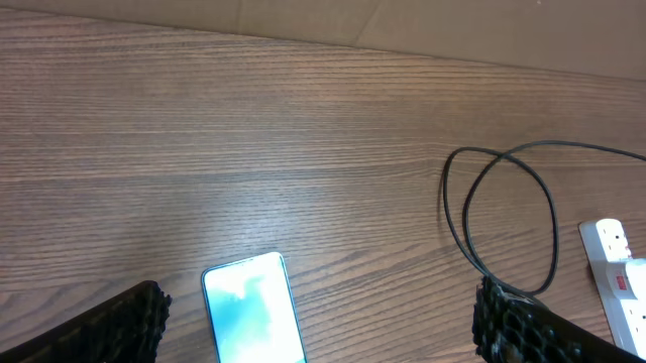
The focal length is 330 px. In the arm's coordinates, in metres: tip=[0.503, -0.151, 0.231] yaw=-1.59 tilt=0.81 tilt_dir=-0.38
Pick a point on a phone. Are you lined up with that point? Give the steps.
Phone: at (247, 292)
Going straight down, the gripper lands at: (236, 283)
Offset right in the image ≈ 0.011 m
Offset up in the image ≈ -0.008 m
Image right, in the arm's axes = (cos(yaw), sin(yaw)) = (cos(-1.59), sin(-1.59)) = (-0.019, -1.000)
Image up, in the arm's axes = (-sin(yaw), cos(yaw)) = (1.000, -0.019)
Move = offset right × image right + offset up × image up = 0.011 × (-0.019, -1.000) + (-0.008) × (1.000, -0.019) = (-0.008, -0.011) m
Goal = tip + move = (0.503, -0.151) + (-0.008, -0.011) = (0.495, -0.162) m
Distance to move = √((-0.008)² + (-0.011)²) = 0.014 m
Lined up (within 0.02 m)? 0.014 < 0.02, so yes
